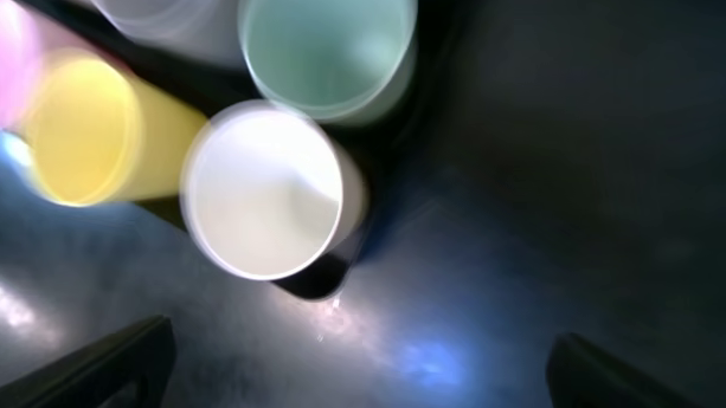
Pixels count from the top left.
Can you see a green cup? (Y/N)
Y

